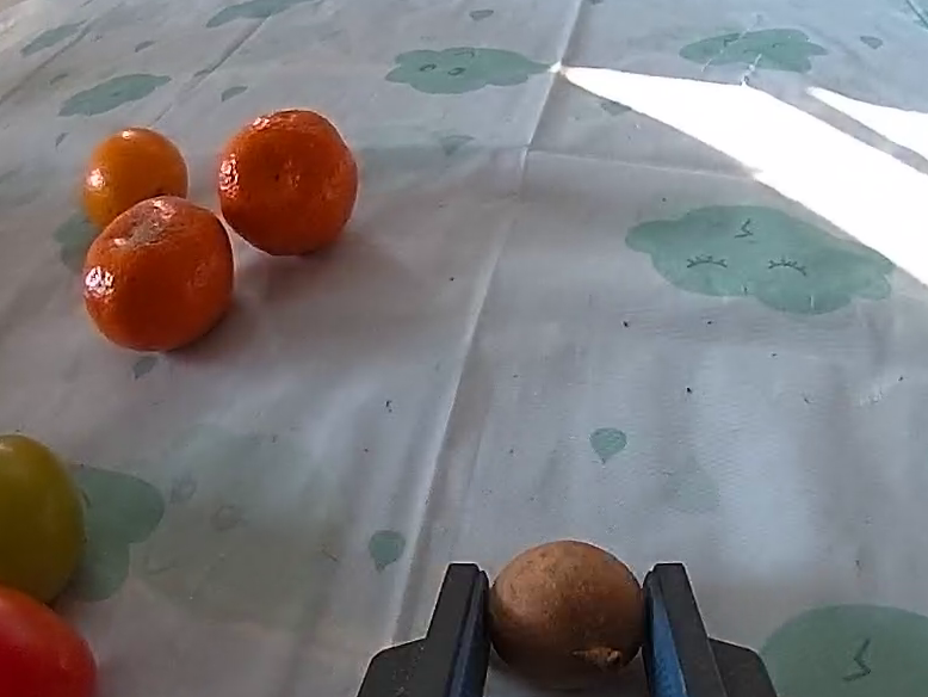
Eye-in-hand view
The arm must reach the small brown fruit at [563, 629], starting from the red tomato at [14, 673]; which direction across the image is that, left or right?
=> Right
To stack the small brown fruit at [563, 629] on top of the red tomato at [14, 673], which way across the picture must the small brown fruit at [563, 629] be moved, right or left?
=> Left
